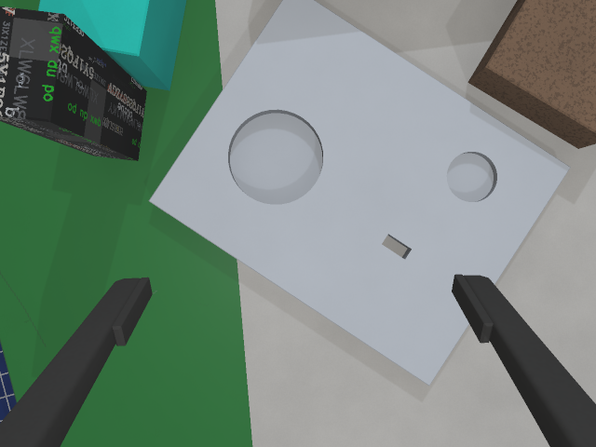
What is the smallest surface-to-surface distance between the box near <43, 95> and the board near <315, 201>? About 2.1 cm
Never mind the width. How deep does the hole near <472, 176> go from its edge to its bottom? About 0.5 cm
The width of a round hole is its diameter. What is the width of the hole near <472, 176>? About 2.8 cm
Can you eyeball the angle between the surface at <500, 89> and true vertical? About 0°
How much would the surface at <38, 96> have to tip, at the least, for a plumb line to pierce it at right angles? About 0°
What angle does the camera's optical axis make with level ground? About 89°
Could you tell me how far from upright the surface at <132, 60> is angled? About 0°
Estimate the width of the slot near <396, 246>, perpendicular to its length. About 0.7 cm
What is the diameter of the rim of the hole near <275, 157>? About 5.3 cm
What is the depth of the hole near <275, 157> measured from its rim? About 0.7 cm
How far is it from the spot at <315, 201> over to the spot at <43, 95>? About 13.6 cm
